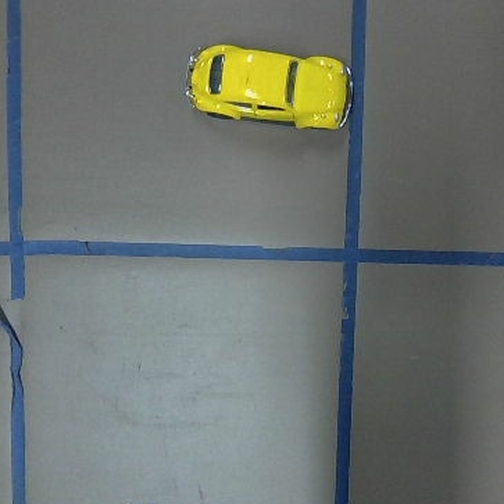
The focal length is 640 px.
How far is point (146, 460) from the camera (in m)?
0.48
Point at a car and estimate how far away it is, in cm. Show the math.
Pixel: (238, 84)
Opposite edges: (188, 76), (352, 96)
Size in pixels = √((352 - 188)² + (96 - 76)²) = 165 px
Physical size ≈ 11.2 cm
Depth = focal length · physical size / size in pixels = 640 · 11.2 / 165 = 43.4 cm
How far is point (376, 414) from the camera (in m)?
0.48
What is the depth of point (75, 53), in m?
0.45
